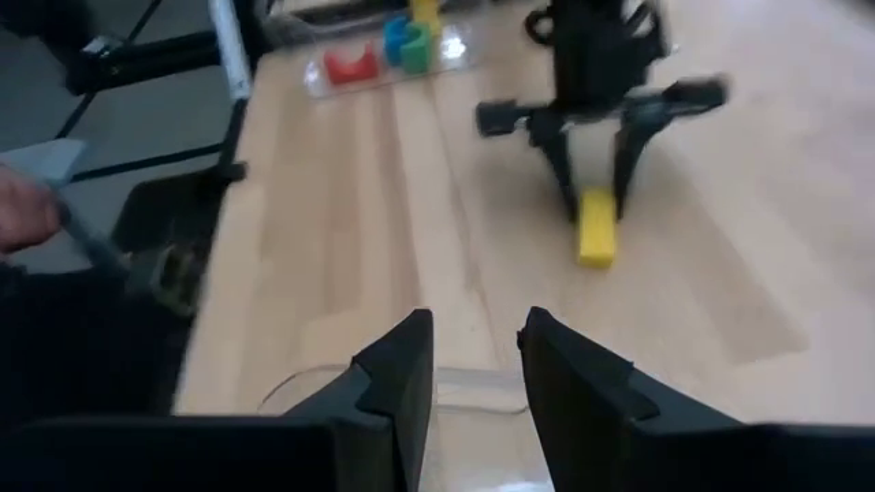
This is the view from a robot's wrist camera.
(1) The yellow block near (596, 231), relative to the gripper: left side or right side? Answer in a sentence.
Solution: Measured against the claw, the yellow block near (596, 231) lies right.
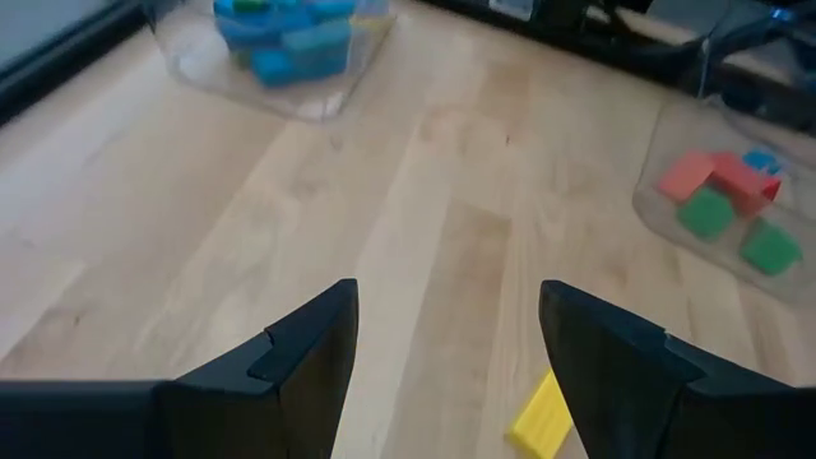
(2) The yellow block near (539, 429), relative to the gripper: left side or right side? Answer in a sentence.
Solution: Measured against the claw, the yellow block near (539, 429) lies right.
